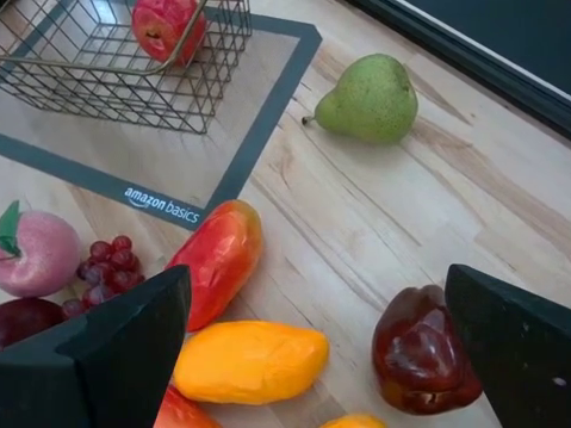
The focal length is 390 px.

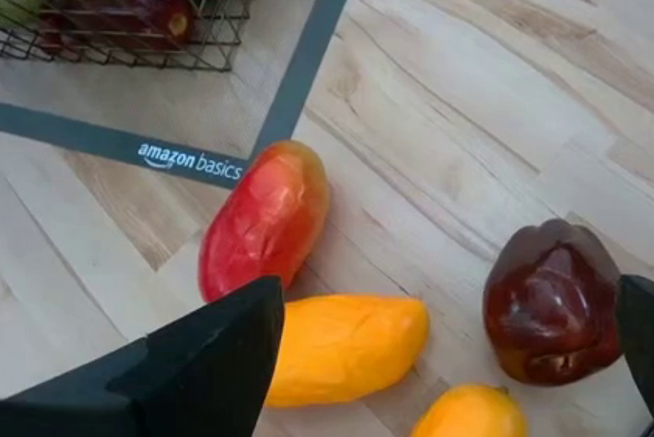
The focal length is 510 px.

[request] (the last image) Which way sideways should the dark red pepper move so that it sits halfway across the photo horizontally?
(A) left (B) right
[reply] (A) left
